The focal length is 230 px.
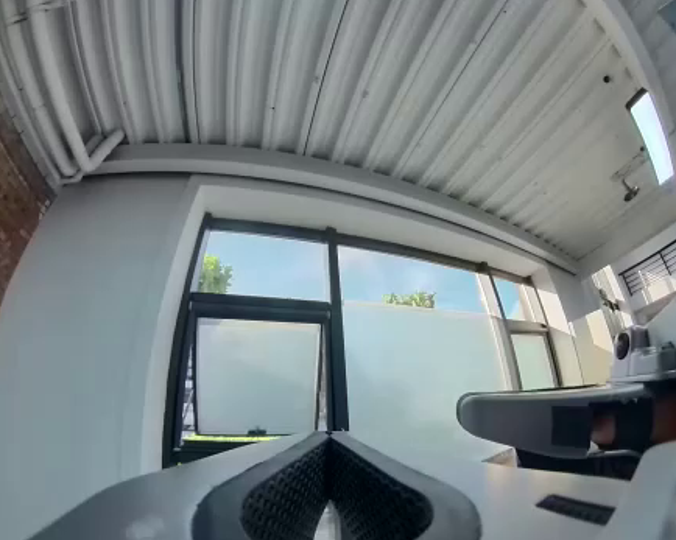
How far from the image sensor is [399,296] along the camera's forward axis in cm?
180.8

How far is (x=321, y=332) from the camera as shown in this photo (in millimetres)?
1461

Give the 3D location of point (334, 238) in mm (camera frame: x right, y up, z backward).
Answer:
(-28, 236, -1789)

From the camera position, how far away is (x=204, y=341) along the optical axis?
1.266 meters

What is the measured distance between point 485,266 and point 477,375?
1.187 m

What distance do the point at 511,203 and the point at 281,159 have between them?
2096 mm

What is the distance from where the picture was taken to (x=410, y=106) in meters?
1.373

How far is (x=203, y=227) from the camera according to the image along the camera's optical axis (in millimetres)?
1495

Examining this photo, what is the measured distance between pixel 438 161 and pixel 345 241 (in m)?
0.948

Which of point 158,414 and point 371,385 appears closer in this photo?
point 158,414

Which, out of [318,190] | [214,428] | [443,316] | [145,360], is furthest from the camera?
[443,316]

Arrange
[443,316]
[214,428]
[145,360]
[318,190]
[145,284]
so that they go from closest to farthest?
[145,360], [145,284], [214,428], [318,190], [443,316]

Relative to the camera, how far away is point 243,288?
57.65 inches

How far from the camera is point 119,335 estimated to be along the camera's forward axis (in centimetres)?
76.6

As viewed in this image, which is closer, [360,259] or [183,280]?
[183,280]

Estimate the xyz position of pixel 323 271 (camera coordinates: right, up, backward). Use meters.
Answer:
(-0.106, -0.009, -1.709)

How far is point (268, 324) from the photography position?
141.6cm

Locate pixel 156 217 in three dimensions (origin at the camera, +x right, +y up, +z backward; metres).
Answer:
(-1.017, 0.343, -1.146)

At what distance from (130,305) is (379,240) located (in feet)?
5.852

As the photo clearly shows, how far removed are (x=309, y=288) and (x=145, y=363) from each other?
107.6 cm

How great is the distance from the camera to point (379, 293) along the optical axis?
1757mm

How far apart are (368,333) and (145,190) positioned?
1.738 meters

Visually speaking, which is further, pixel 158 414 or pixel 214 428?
pixel 214 428
